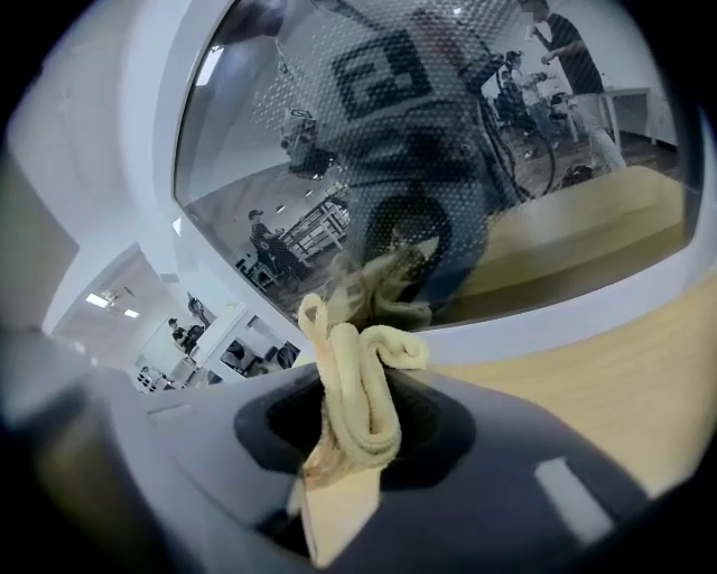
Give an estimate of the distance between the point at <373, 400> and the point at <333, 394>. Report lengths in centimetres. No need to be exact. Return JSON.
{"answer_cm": 2}
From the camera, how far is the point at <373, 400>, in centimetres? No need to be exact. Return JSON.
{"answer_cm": 8}
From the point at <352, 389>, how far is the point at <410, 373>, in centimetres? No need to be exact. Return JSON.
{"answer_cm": 3}
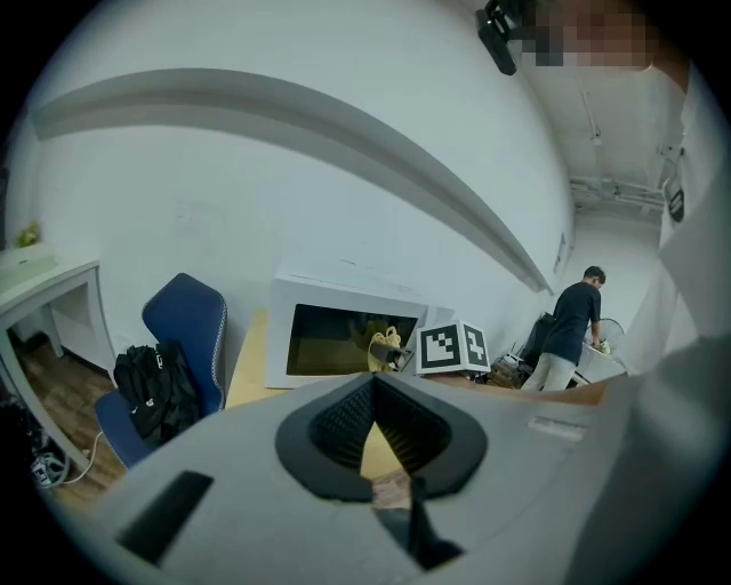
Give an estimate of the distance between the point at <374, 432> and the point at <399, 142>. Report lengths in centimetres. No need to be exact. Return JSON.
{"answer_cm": 88}
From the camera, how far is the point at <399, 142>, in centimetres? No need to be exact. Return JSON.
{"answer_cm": 52}
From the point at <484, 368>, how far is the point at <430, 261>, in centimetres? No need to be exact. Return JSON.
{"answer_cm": 77}
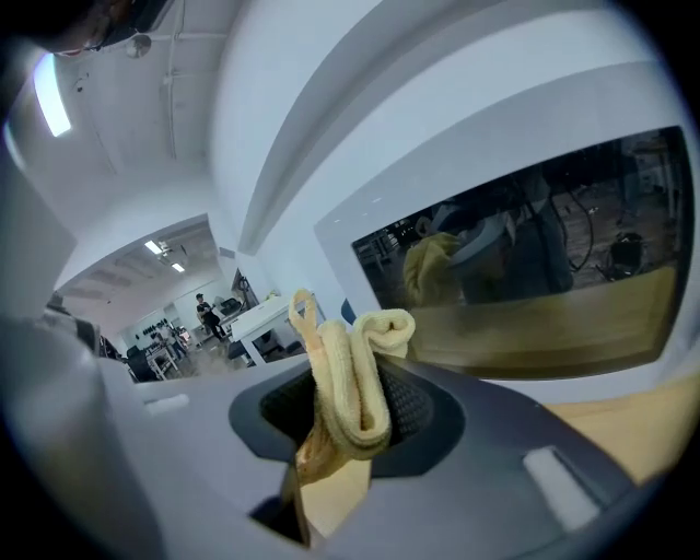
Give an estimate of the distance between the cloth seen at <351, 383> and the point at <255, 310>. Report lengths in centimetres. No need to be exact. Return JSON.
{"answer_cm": 137}
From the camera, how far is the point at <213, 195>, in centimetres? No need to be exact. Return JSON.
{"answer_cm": 169}
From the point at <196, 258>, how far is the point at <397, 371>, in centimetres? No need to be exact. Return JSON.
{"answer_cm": 617}
